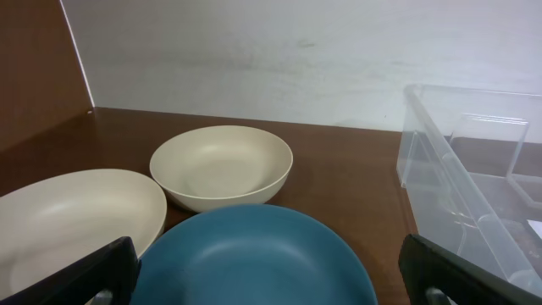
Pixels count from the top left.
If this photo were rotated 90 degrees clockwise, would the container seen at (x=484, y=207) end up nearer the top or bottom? bottom
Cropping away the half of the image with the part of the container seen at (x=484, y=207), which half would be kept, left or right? left
